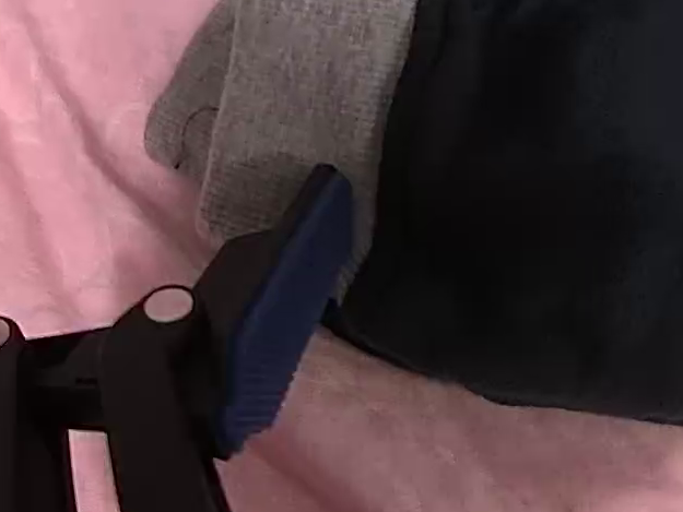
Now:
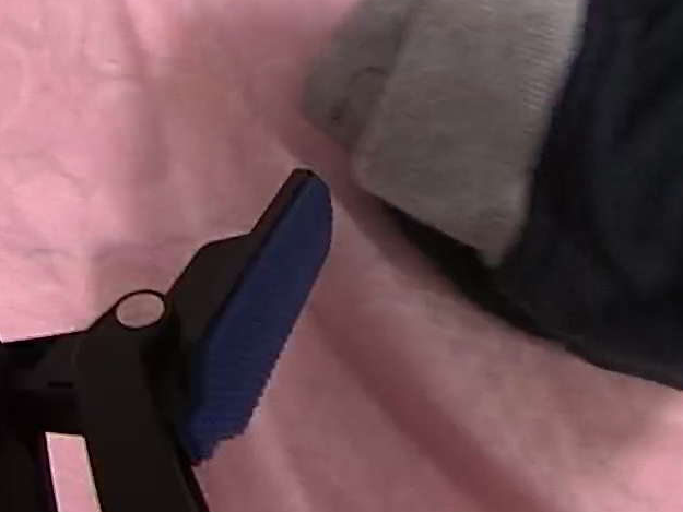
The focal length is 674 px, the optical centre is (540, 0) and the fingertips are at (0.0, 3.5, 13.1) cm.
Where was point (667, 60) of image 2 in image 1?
[530, 45]
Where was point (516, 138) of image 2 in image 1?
[353, 166]
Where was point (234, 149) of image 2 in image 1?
[91, 207]
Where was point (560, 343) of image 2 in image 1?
[451, 381]
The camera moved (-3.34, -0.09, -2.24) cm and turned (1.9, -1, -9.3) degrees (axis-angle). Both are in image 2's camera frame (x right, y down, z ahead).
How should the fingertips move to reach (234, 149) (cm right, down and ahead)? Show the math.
In image 1: (91, 207)
Lens distortion: too large to triangulate
Depth ~ 14.4 cm
Right of the camera ~ -7.2 cm
Down from the camera ~ 3.5 cm
Offset = (right, down, depth) - fingertips = (-7.2, 3.5, 14.4) - (0.0, 3.5, 13.1) = (-7.2, 0.0, 1.3) cm
Between the fingers? no
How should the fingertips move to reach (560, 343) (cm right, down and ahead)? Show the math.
In image 1: (451, 381)
Lens distortion: too large to triangulate
Depth ~ 14.8 cm
Right of the camera ~ 0.5 cm
Down from the camera ~ 8.3 cm
Offset = (right, down, depth) - fingertips = (0.5, 8.3, 14.8) - (0.0, 3.5, 13.1) = (0.5, 4.8, 1.7) cm
Between the fingers? no
